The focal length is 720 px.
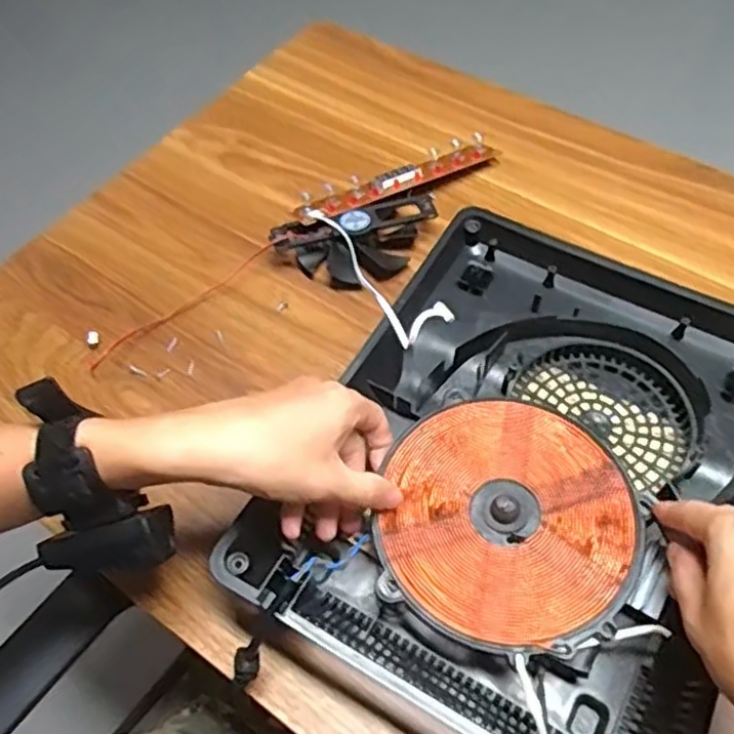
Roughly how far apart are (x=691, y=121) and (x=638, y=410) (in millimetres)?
2279

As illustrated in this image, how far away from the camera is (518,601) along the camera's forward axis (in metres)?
0.403

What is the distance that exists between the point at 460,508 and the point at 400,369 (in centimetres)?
13.4

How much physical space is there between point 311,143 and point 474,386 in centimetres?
35.2

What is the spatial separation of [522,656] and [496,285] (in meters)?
0.280

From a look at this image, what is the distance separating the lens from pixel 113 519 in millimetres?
401

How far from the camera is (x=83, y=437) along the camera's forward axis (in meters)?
0.371

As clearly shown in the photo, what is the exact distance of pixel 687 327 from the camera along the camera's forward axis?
0.524 meters

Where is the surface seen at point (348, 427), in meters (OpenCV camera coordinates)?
(-0.011, 0.035, 0.414)

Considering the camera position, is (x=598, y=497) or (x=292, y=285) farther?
(x=292, y=285)

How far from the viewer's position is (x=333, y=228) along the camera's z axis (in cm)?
60.0

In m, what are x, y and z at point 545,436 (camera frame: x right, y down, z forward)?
(0.115, 0.044, 0.461)

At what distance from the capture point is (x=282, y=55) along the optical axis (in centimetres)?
80.9

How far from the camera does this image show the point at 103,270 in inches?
25.34

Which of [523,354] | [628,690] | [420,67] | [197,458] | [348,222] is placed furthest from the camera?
[420,67]

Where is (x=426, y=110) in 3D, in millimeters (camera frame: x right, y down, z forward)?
(63, -271, 759)

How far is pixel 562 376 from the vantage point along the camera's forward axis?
20.81 inches

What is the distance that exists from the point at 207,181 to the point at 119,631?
2.404ft

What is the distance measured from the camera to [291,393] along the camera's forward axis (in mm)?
413

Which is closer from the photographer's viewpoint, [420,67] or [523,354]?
[523,354]

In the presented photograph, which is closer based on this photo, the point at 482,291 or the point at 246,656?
the point at 246,656

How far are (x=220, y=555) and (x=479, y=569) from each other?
15.1 cm

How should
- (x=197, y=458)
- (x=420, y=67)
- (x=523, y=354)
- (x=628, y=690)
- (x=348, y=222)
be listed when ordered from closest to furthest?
1. (x=197, y=458)
2. (x=628, y=690)
3. (x=523, y=354)
4. (x=348, y=222)
5. (x=420, y=67)
